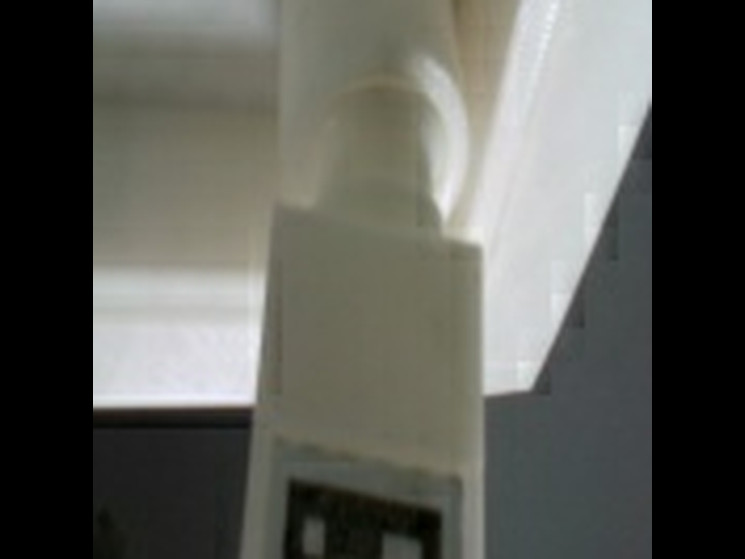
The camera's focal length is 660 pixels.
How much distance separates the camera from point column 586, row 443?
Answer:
Approx. 23.9 cm
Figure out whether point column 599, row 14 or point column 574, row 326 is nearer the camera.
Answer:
Point column 599, row 14
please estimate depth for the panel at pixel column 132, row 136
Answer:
Approx. 13.5 cm
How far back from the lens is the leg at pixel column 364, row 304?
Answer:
Approx. 9.3 cm
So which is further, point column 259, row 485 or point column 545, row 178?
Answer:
Point column 545, row 178
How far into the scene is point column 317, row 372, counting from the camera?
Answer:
Approx. 9.0 cm
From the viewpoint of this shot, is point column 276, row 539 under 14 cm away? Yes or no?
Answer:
Yes
